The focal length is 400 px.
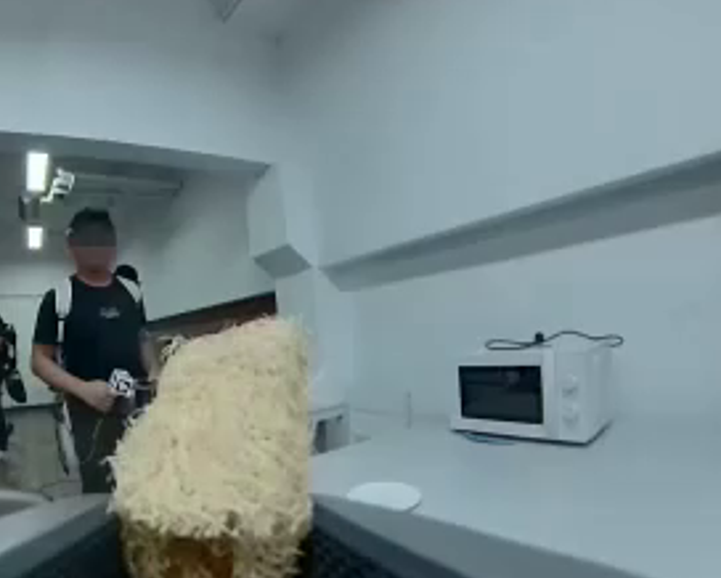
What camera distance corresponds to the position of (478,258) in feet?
5.925

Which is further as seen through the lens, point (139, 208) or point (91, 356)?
point (139, 208)

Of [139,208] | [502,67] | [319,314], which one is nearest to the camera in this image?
[502,67]

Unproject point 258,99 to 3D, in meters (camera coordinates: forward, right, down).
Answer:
(2.307, -0.563, -1.180)

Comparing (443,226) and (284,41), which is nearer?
(443,226)

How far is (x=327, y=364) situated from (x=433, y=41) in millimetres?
1699

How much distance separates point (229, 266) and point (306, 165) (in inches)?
47.72

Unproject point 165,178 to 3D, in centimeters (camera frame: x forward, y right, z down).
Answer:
(377.8, -196.9, -119.9)

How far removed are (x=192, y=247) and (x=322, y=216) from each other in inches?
76.57

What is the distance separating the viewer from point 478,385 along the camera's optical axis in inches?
49.77

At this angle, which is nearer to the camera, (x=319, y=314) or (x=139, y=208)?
(x=319, y=314)

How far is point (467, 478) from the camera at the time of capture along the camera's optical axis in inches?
36.79

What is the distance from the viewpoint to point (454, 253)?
6.221 ft

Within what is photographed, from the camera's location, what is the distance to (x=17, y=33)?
1.290m

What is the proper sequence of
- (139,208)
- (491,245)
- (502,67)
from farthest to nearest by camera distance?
1. (139,208)
2. (491,245)
3. (502,67)

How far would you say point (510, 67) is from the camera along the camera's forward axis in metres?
1.503

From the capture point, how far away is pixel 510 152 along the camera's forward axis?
1538 millimetres

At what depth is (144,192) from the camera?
3.860 m

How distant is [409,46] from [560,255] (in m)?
1.130

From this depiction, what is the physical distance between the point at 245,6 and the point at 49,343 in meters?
2.278

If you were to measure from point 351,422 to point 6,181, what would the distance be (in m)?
4.718

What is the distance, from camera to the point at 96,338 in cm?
130.8

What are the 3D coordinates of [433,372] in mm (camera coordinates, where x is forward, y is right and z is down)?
(1947, 347, 383)
